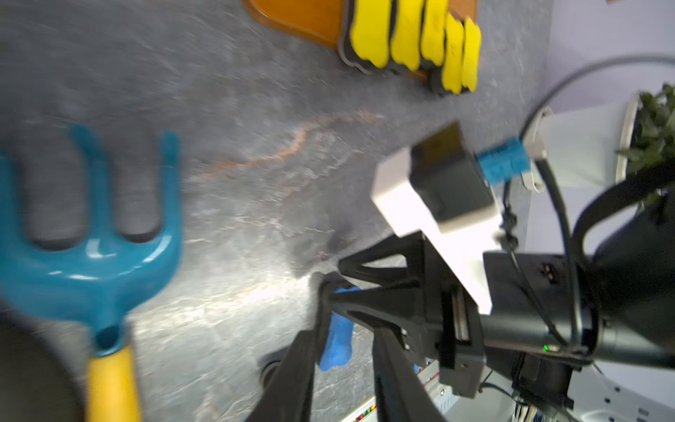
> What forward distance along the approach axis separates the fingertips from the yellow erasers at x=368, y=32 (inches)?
about 6.3 inches
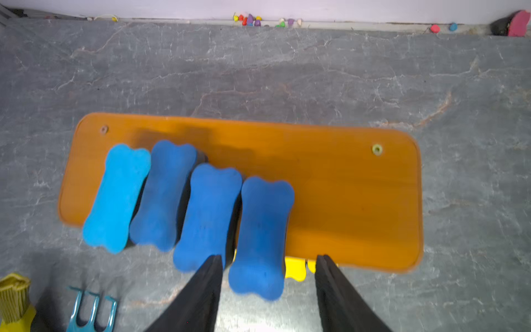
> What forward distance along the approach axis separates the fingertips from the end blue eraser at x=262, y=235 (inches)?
about 1.0 inches
